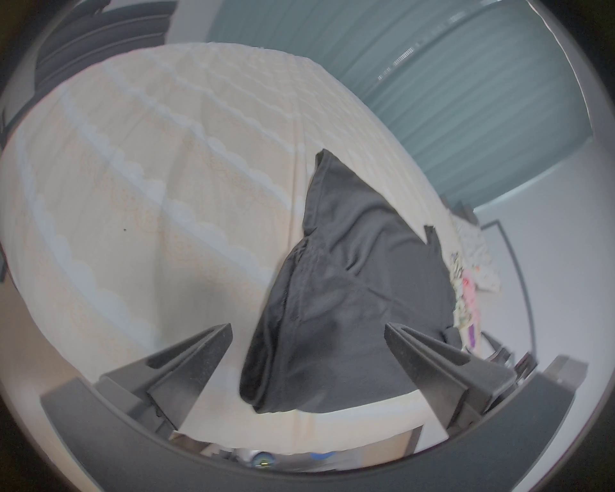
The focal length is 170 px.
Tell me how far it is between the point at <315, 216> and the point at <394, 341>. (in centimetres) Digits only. 13.3
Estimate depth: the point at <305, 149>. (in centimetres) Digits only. 22.0
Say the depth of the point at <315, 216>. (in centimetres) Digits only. 17.4
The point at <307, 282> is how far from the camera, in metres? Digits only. 0.133
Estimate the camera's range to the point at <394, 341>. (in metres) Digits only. 0.077
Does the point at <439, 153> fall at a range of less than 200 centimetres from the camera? yes
